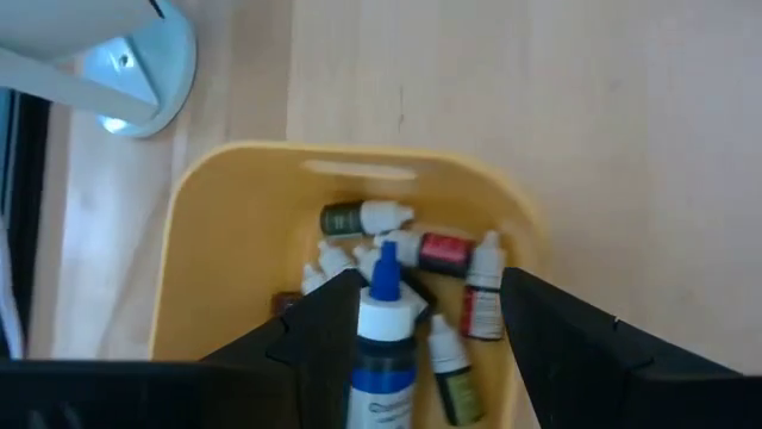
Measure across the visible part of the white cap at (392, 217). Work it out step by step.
Real size ≈ 2.6 cm
Endpoints: (361, 217), (412, 217)
Size in pixels = 412 − 361 = 51 px
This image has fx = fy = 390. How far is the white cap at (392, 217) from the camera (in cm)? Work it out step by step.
Distance = focal length × real size / size in pixels = 390 × 2.6 / 51 = 19.9 cm
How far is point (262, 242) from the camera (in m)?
0.200
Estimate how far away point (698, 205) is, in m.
0.164
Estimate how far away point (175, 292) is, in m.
0.165
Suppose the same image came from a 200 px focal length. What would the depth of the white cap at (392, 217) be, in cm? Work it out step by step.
Distance = focal length × real size / size in pixels = 200 × 2.6 / 51 = 10.2 cm
